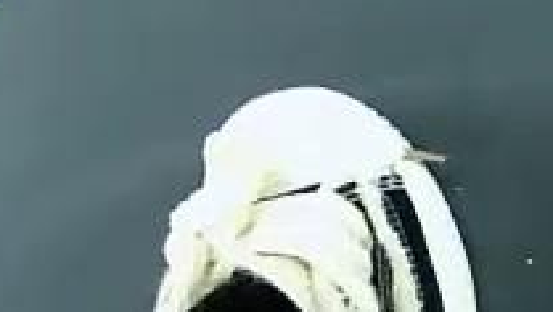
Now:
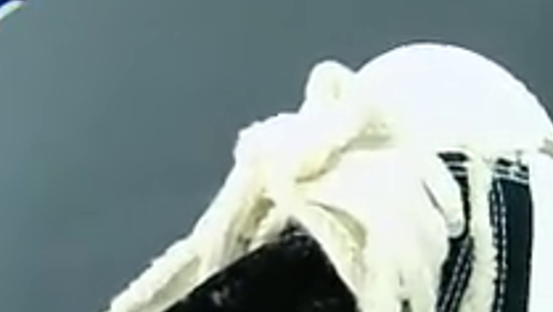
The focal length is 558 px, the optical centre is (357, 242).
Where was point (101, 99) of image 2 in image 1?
[108, 51]
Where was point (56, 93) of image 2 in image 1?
[56, 52]
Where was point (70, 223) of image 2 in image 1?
[65, 181]
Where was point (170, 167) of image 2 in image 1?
[188, 112]
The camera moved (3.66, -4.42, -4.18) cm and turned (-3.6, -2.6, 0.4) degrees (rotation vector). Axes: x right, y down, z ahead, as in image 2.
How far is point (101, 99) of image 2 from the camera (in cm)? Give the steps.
In image 1: (108, 51)
Lens distortion: too large to triangulate
Depth ≈ 38.8 cm
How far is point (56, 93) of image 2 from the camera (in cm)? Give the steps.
In image 1: (56, 52)
Lens distortion: too large to triangulate
Depth ≈ 41.7 cm
